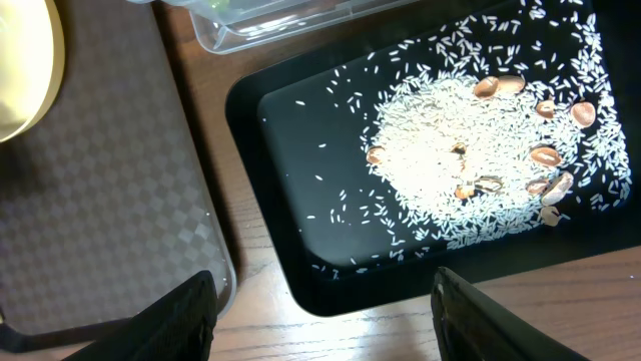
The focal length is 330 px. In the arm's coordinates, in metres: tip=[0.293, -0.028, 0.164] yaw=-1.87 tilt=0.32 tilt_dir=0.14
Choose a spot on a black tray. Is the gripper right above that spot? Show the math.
Black tray: pixel (274, 139)
Spot straight below the gripper: (348, 193)
Offset right in the image ≈ -0.060 m
Offset up in the image ≈ 0.042 m
Image right, in the arm's axes = (cos(yaw), sin(yaw)) = (cos(-1.87), sin(-1.87)) = (-0.295, -0.956)
Image up, in the arm's axes = (-sin(yaw), cos(yaw)) = (0.956, -0.295)
Move = offset right × image right + offset up × image up = -0.060 × (-0.295, -0.956) + 0.042 × (0.956, -0.295) = (0.058, 0.045) m
Goal = tip + move = (0.293, -0.028) + (0.058, 0.045) = (0.351, 0.017) m
Distance to move = √(0.058² + 0.045²) = 0.073 m
Lined up (within 0.02 m)? 0.073 ≥ 0.02, so no
